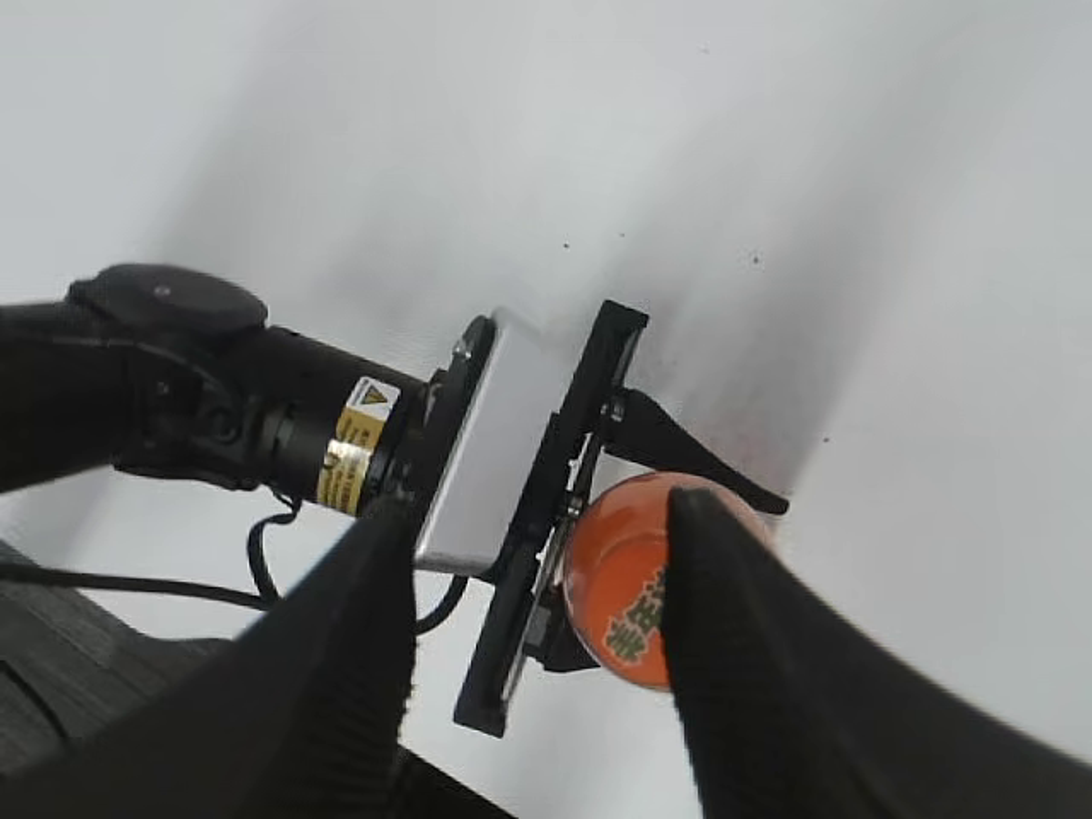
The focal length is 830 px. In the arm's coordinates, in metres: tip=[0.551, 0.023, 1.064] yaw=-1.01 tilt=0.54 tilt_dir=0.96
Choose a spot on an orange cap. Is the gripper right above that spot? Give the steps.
Orange cap: at (616, 558)
Where the gripper would land: (620, 500)
Offset right in the image ~ 0.003 m
Offset up in the image ~ -0.010 m
Image right, in the arm's axes = (cos(yaw), sin(yaw)) = (cos(-1.01), sin(-1.01)) = (0.532, -0.847)
Image up, in the arm's axes = (-sin(yaw), cos(yaw)) = (0.847, 0.532)
Move = offset right * image right + offset up * image up = 0.003 * (0.532, -0.847) + (-0.010) * (0.847, 0.532) = (-0.007, -0.008) m
New position = tip + move = (0.551, 0.023) + (-0.007, -0.008) = (0.544, 0.015) m
Distance to move = sqrt((-0.007)**2 + (-0.008)**2) = 0.011 m
Lined up (within 0.02 m)? 0.011 < 0.02, so yes
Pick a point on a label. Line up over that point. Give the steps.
Label: at (372, 400)
Where the gripper would land: (620, 500)
Offset right in the image ~ -0.090 m
Offset up in the image ~ 0.029 m
Image right, in the arm's axes = (cos(yaw), sin(yaw)) = (cos(-1.01), sin(-1.01)) = (0.532, -0.847)
Image up, in the arm's axes = (-sin(yaw), cos(yaw)) = (0.847, 0.532)
Move = offset right * image right + offset up * image up = -0.090 * (0.532, -0.847) + 0.029 * (0.847, 0.532) = (-0.023, 0.092) m
New position = tip + move = (0.551, 0.023) + (-0.023, 0.092) = (0.528, 0.115) m
Distance to move = sqrt((-0.023)**2 + 0.092**2) = 0.095 m
Already lined up (within 0.02 m)? 0.095 >= 0.02, so no
